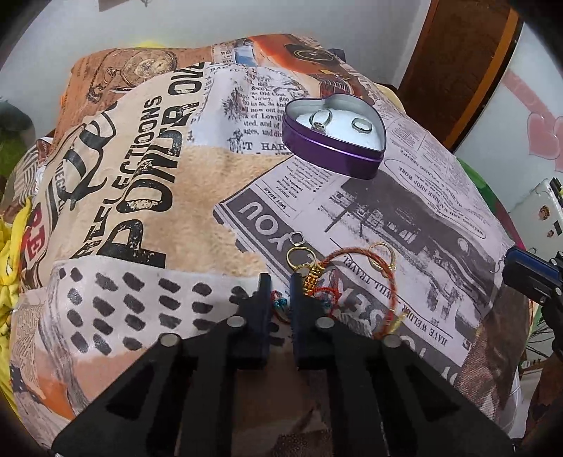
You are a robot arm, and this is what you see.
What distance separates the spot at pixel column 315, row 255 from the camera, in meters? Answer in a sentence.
The camera is separated from the spot at pixel column 315, row 255 by 0.137 m.

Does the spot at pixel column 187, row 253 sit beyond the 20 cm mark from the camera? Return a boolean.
false

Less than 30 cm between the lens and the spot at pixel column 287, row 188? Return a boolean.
true

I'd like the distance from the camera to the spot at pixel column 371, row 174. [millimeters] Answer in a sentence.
Relative to the camera, the spot at pixel column 371, row 174 sits at a depth of 178 mm.

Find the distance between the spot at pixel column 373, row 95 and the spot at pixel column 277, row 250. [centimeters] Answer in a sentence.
The distance separating the spot at pixel column 373, row 95 and the spot at pixel column 277, row 250 is roughly 31.9 cm.

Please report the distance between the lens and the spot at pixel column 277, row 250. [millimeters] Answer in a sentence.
The z-distance from the camera to the spot at pixel column 277, row 250 is 138 mm.

